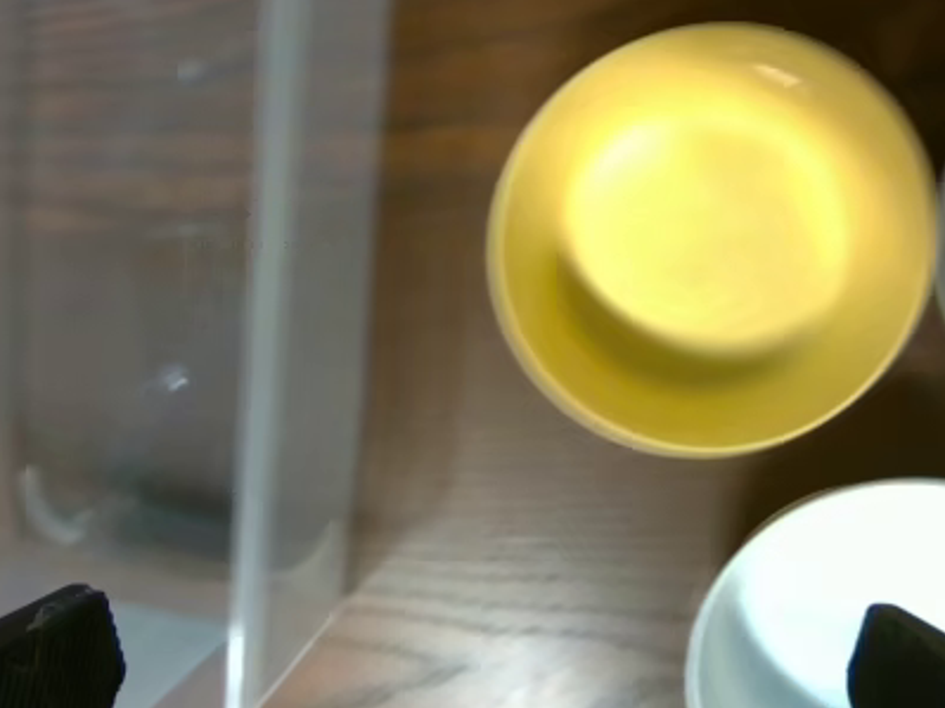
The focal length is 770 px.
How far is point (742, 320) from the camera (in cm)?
25.2
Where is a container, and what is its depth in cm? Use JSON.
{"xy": [50, 140], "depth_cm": 31.5}
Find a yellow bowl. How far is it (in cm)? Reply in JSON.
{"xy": [714, 242], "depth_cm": 25.3}
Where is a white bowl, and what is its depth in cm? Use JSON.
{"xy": [941, 548], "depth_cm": 24.3}
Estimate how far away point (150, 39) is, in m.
0.299
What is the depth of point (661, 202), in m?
0.255
